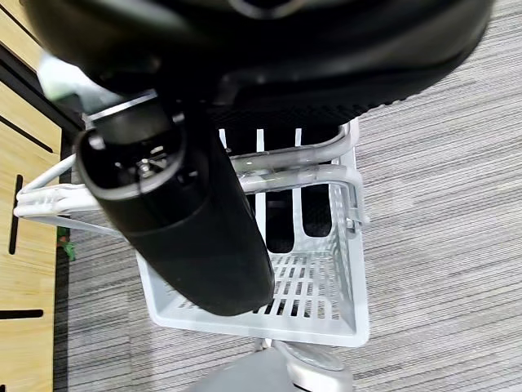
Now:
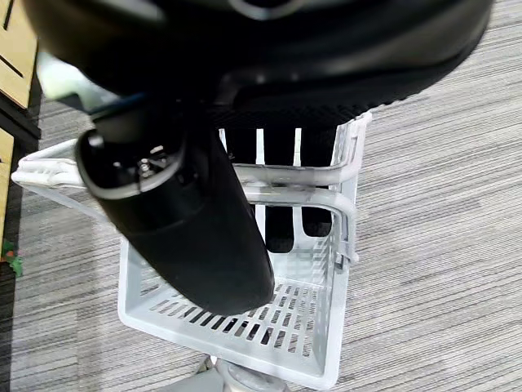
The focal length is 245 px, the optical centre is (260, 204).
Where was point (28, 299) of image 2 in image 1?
[82, 281]
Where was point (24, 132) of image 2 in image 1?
[70, 124]
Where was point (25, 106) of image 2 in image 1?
hidden
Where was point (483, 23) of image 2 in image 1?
on the gripper
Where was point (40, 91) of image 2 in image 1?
hidden
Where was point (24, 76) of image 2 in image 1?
hidden
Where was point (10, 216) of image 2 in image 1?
hidden
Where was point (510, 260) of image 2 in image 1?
out of view
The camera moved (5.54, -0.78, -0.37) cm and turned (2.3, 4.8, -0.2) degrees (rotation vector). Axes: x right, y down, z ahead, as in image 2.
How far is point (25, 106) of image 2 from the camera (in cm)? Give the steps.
In image 1: hidden, so can't triangulate
Estimated depth ≈ 78.5 cm
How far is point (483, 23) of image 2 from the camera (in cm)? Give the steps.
In image 1: it moves with the camera, so can't triangulate
Estimated depth ≈ 4.8 cm
